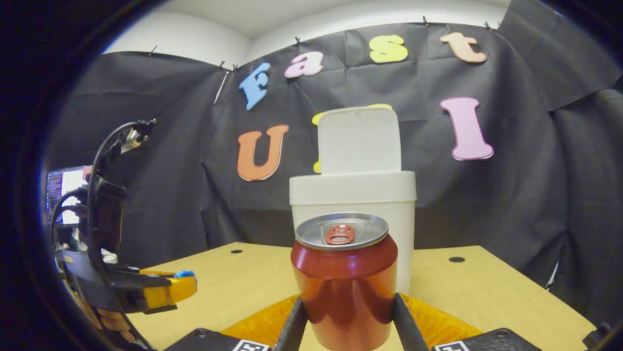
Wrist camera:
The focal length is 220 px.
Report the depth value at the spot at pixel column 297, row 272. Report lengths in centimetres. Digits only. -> 10.0
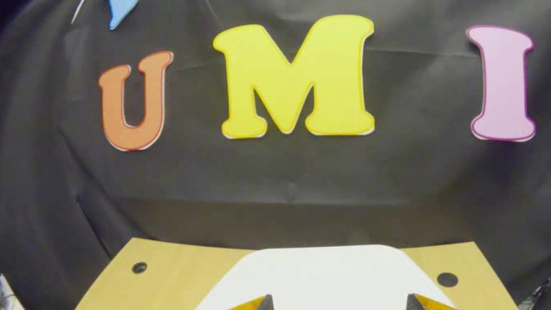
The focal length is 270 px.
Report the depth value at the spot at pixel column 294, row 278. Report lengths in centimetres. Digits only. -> 21.5
